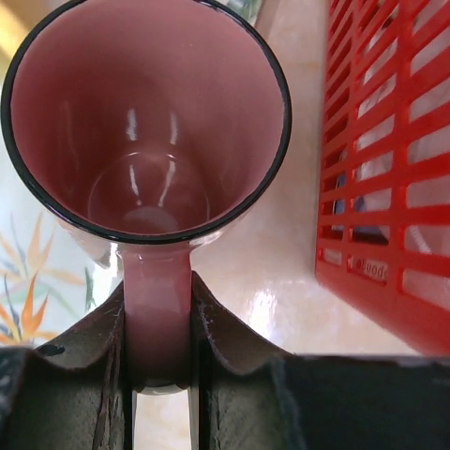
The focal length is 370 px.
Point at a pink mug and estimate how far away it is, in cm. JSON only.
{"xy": [146, 122], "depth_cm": 16.0}
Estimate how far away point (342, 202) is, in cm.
20.2
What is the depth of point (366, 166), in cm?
17.2
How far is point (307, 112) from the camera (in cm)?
25.1
